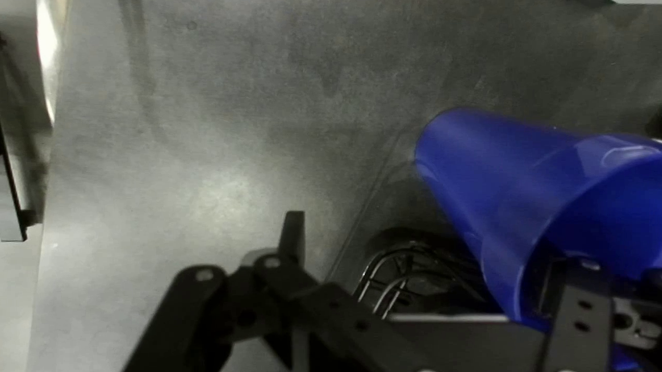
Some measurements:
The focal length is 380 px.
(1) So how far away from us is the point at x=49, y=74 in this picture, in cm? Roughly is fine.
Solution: 23 centimetres
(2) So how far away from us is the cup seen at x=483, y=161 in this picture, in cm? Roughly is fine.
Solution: 18 centimetres
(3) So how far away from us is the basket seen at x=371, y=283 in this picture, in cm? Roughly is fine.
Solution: 26 centimetres
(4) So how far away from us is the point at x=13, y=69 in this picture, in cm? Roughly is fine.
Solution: 105 centimetres
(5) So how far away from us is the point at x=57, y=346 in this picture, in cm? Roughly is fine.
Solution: 30 centimetres
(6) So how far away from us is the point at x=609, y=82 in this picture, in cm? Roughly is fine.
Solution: 26 centimetres
